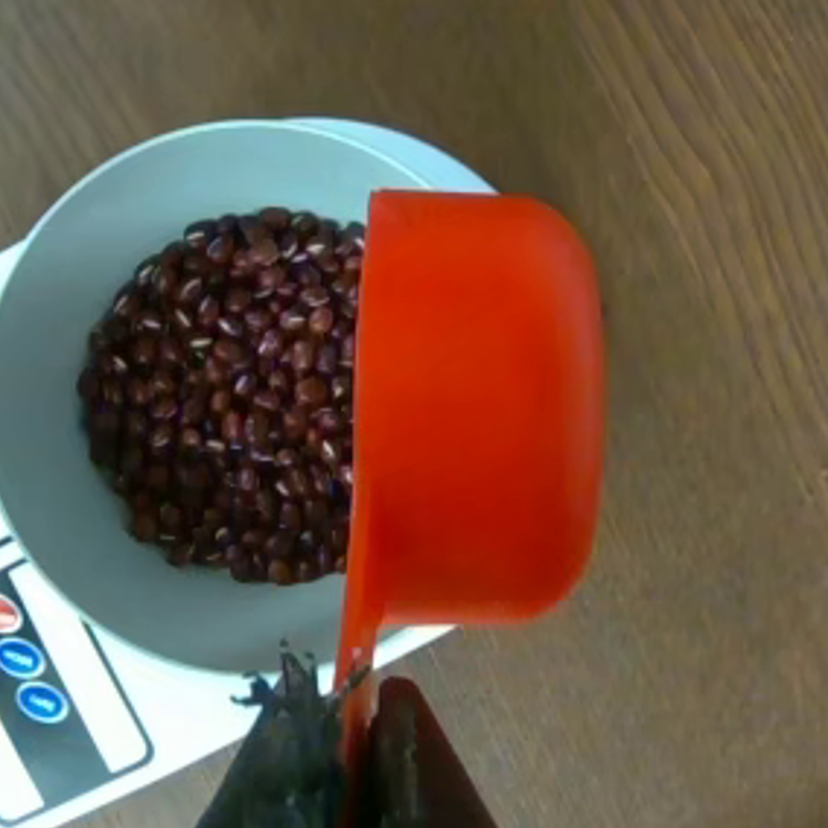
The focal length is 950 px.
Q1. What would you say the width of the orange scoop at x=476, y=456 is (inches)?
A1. 1.0 in

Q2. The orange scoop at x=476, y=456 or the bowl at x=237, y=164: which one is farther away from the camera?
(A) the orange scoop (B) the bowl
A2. (B) the bowl

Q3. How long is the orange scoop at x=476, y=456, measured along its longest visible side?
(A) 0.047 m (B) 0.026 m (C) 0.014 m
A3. (A) 0.047 m

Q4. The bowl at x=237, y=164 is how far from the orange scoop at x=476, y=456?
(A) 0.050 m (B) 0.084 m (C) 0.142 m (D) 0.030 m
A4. (C) 0.142 m

